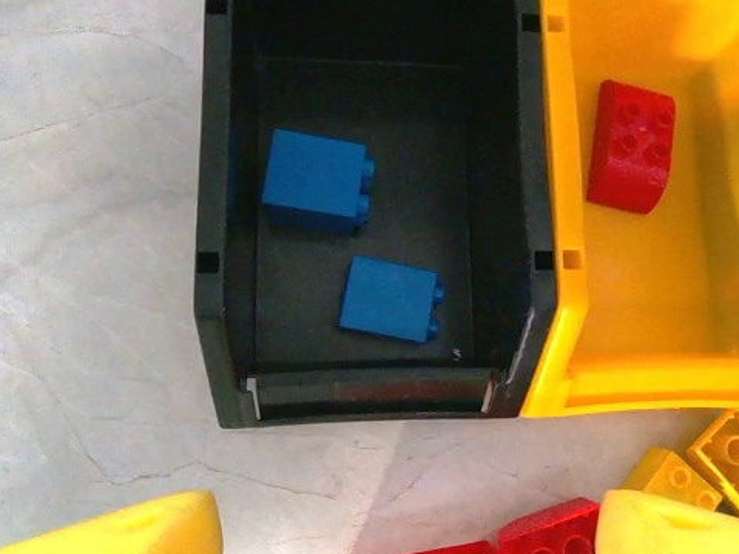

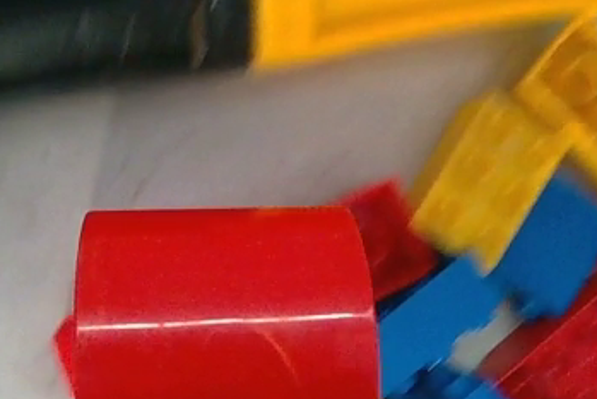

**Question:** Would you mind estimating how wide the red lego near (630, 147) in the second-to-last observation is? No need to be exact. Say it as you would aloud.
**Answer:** thirty-six millimetres

